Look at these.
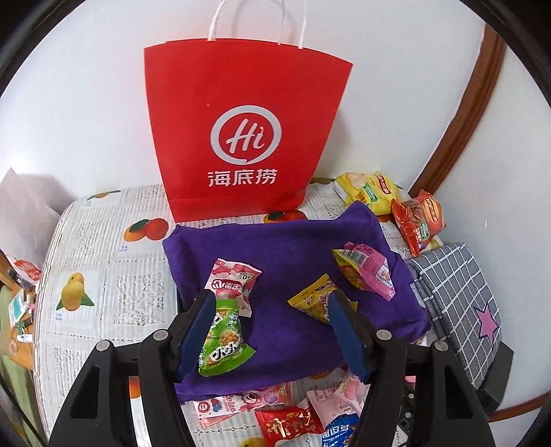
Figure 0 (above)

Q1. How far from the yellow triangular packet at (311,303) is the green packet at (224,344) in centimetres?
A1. 11.7 centimetres or so.

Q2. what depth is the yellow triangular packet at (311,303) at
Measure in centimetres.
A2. I'd estimate 25.2 centimetres.

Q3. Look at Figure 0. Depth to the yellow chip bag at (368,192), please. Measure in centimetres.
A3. Roughly 37.5 centimetres from the viewpoint.

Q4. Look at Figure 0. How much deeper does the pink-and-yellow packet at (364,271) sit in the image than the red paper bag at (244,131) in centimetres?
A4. 3.7 centimetres farther.

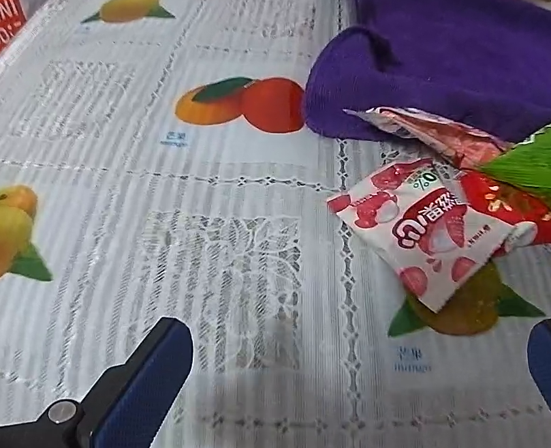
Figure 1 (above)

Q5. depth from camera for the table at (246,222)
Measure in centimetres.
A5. About 20.4 centimetres.

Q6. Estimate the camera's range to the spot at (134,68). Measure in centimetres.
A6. The spot at (134,68) sits about 27.1 centimetres away.

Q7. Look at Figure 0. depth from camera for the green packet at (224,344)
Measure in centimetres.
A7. I'd say 19.3 centimetres.

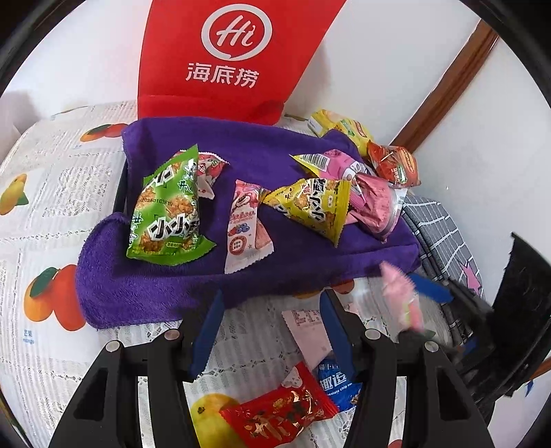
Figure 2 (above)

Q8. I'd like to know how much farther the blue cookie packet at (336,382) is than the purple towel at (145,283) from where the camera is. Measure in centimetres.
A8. 2.6 centimetres more distance.

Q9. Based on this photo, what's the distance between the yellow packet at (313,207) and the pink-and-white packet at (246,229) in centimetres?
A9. I get 8.1 centimetres.

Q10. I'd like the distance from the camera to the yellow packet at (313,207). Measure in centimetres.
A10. I'd say 20.0 centimetres.

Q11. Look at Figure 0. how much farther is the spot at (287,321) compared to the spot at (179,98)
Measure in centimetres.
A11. Looks like 9.1 centimetres.

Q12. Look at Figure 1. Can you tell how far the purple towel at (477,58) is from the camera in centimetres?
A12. The purple towel at (477,58) sits about 30.4 centimetres away.

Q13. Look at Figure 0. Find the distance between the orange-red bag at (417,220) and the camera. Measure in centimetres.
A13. 35.8 centimetres.

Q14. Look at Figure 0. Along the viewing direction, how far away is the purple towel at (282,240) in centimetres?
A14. I'd estimate 31.9 centimetres.

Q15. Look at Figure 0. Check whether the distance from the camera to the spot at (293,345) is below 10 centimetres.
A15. no

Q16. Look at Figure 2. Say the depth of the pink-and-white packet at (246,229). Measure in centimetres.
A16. The depth is 14.8 centimetres.

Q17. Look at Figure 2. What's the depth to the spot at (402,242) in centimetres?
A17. That's 24.1 centimetres.

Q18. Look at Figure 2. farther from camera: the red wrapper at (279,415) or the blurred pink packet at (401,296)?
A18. The blurred pink packet is deeper.

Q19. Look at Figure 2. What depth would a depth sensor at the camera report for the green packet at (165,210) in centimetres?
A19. About 12.8 centimetres.

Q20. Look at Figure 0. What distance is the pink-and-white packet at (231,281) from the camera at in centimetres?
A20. Roughly 25.9 centimetres.

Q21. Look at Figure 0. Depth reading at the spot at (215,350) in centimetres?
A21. Roughly 18.6 centimetres.

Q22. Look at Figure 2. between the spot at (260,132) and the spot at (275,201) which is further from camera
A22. The spot at (260,132) is more distant.

